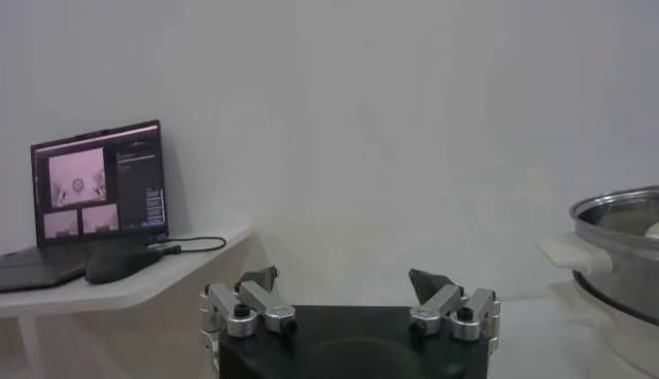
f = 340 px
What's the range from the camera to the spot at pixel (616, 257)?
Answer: Approx. 30.9 cm.
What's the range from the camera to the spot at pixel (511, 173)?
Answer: Approx. 63.3 cm.
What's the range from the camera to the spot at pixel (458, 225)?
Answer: Approx. 65.6 cm.
